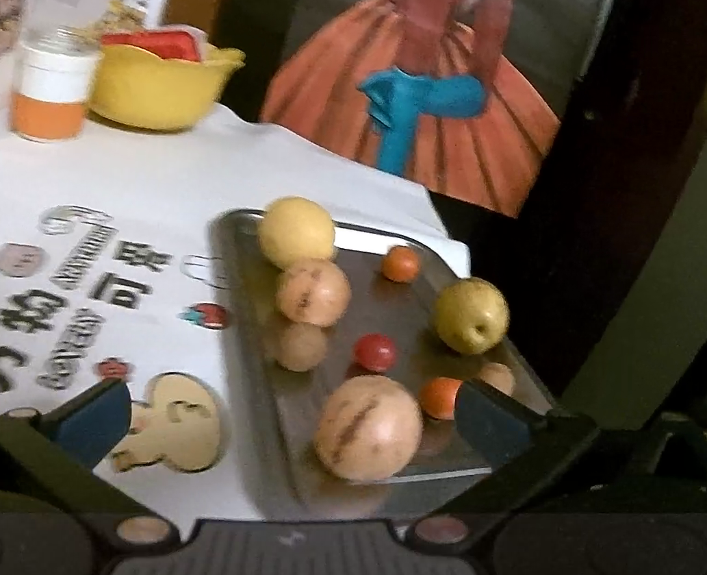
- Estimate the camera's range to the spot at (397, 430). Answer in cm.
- 22.2 cm
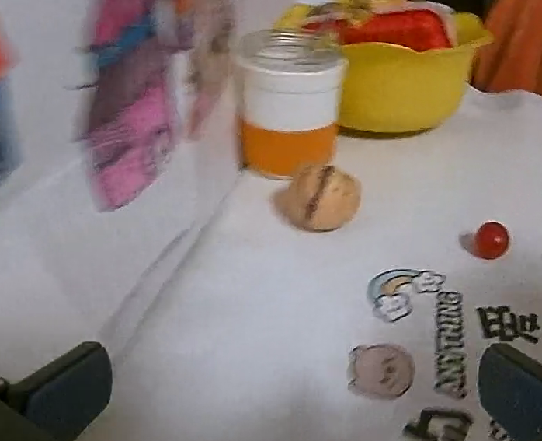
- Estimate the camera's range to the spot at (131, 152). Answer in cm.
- 27.3 cm
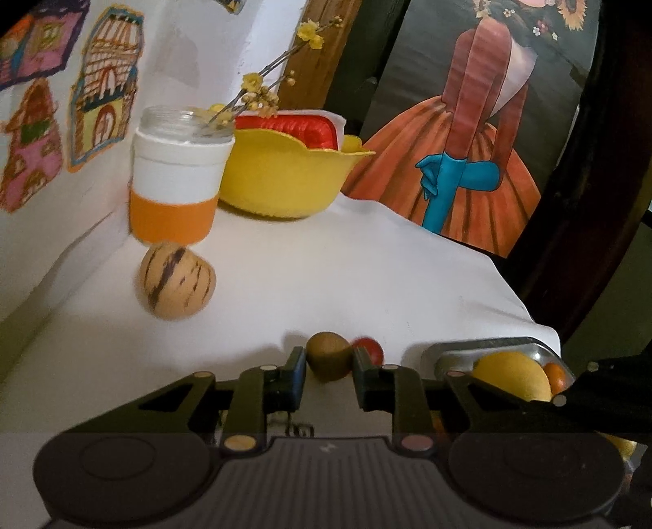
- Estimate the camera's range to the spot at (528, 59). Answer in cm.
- 50.0 cm
